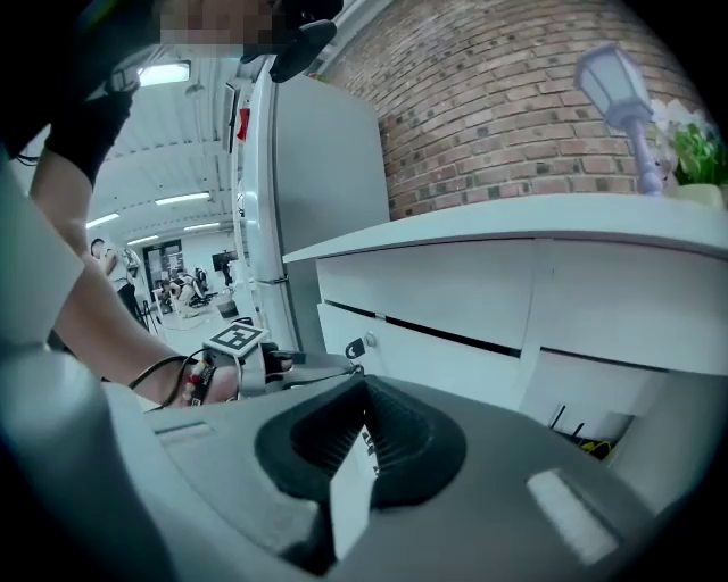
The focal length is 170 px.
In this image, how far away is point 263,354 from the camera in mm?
191

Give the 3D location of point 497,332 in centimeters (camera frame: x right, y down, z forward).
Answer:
(10.9, 3.4, 11.4)

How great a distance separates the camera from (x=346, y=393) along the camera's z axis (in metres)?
0.078

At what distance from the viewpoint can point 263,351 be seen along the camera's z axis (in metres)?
0.192

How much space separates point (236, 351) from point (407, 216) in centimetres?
84.0

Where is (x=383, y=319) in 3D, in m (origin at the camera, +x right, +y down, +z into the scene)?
(0.032, 0.040, 0.223)

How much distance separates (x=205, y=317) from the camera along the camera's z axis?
2899 mm

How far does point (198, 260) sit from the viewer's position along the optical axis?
17.452 ft

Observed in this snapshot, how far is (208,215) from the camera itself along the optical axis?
16.246ft

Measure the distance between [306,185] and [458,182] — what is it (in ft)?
1.873

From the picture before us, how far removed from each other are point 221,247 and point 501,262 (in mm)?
8549

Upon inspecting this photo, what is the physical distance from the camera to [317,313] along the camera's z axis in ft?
1.923

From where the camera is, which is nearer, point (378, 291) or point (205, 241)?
point (378, 291)

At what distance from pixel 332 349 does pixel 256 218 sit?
1.514 feet

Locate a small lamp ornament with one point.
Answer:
(620, 81)

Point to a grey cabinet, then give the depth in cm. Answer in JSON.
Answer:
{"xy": [308, 206], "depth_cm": 52.7}

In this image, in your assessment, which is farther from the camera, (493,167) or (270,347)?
(493,167)

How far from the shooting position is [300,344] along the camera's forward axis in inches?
21.83

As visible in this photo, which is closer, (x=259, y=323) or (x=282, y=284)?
(x=282, y=284)
